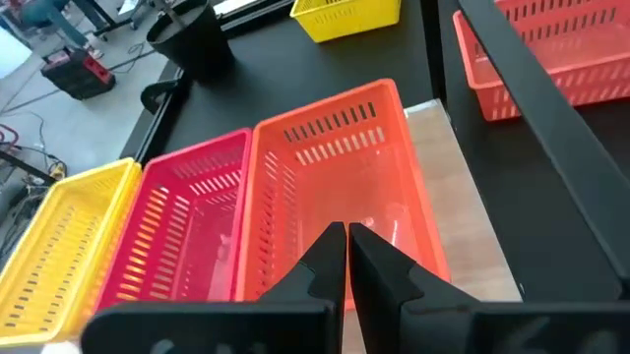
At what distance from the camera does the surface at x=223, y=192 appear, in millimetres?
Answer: ~312mm
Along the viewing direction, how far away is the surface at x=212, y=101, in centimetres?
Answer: ~50cm
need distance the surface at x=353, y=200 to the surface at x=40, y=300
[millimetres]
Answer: ~303mm
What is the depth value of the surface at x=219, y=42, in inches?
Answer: ~20in
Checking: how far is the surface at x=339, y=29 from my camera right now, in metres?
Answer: ~0.45m
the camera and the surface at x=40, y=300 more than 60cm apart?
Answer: no
